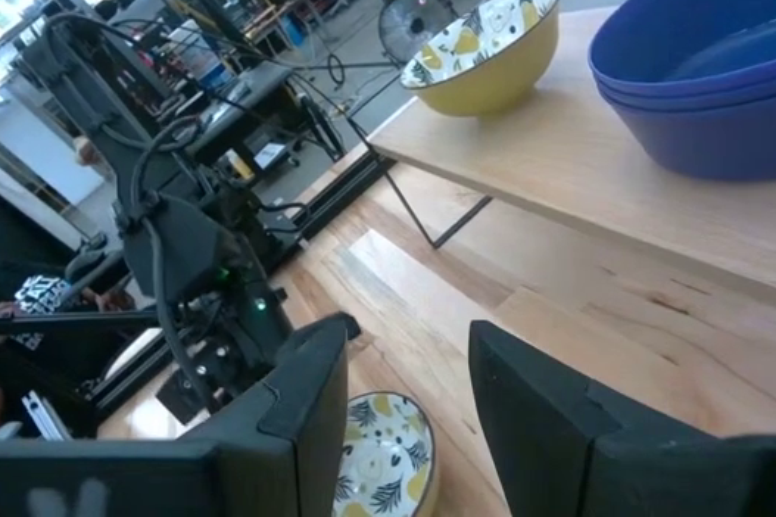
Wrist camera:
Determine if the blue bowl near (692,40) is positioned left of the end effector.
no

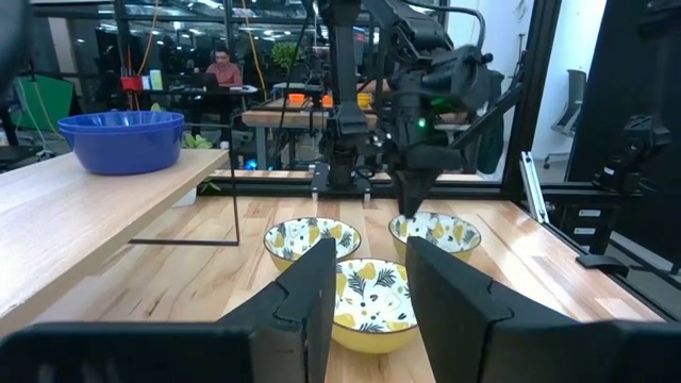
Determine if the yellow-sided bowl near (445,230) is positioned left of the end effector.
no

